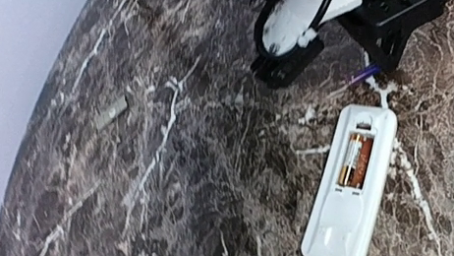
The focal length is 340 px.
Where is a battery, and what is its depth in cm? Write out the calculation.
Pixel: (361, 144)
Opposite edges: (344, 158), (368, 164)
Apparent size = √((368 - 344)² + (164 - 158)²) = 25 px
Physical size ≈ 1.9 cm
Depth = focal length · physical size / apparent size = 340 · 1.9 / 25 = 25.8 cm
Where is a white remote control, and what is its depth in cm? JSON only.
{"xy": [341, 225], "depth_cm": 23.0}
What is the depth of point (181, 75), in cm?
40.2
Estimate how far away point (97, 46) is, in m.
0.53
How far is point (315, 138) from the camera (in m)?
0.30
